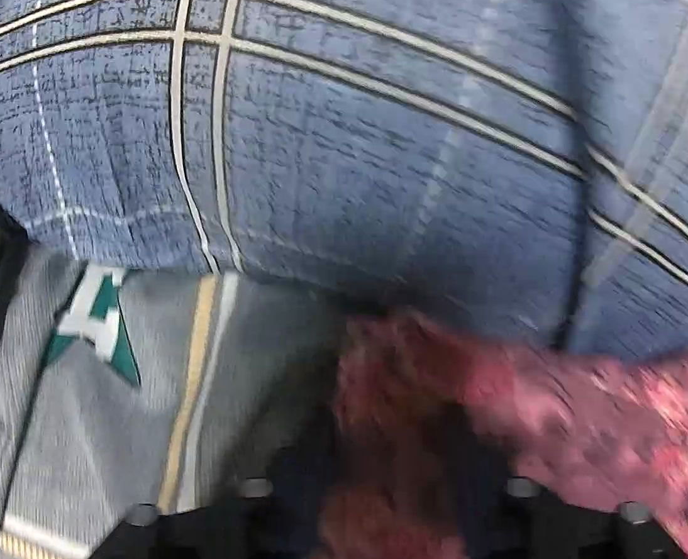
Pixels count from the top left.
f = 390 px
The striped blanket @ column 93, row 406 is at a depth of 13.4 cm.
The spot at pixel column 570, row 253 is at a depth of 11.4 cm.
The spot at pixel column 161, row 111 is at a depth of 10.4 cm.
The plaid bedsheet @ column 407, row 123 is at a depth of 9.8 cm.
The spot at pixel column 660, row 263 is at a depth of 10.6 cm.
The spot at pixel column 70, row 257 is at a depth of 15.2 cm.
